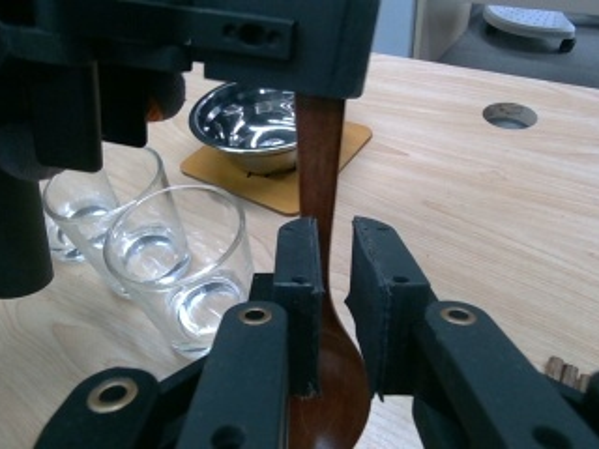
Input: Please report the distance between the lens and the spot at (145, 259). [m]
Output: roughly 0.28 metres
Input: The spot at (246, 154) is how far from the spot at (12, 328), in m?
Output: roughly 0.21 metres
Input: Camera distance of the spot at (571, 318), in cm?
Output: roughly 24 centimetres
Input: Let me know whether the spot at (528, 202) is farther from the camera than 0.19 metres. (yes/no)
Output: yes
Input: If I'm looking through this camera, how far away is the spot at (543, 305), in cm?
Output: roughly 25 centimetres
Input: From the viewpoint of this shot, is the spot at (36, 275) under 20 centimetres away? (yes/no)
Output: yes
